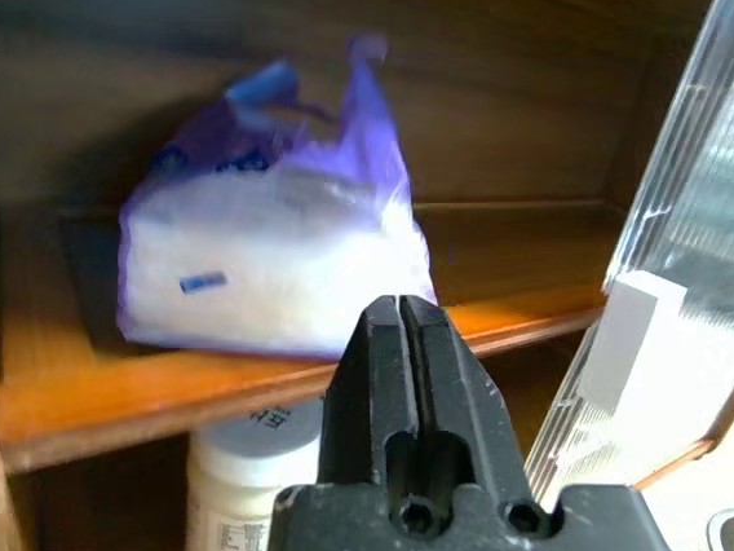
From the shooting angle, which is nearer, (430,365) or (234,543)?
(430,365)

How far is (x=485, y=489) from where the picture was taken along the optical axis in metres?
0.064

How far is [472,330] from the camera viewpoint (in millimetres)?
221

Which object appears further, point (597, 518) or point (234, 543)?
point (234, 543)

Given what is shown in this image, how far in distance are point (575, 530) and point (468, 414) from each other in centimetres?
2.0

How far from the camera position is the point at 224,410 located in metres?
0.158

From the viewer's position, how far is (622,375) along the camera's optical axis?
9.77 inches

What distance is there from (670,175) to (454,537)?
228 millimetres

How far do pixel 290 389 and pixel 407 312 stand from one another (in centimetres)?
8.5

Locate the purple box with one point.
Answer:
(270, 254)

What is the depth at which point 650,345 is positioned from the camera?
24.7 centimetres

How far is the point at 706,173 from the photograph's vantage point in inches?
9.62

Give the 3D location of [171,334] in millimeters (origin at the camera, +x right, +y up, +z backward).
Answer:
(-63, -19, -163)

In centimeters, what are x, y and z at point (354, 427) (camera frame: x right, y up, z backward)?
(-0.2, -2.1, -7.1)

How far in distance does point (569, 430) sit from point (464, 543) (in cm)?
26.6

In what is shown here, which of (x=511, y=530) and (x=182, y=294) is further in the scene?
(x=182, y=294)

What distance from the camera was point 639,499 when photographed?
6.2 cm

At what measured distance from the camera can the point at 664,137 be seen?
0.216m
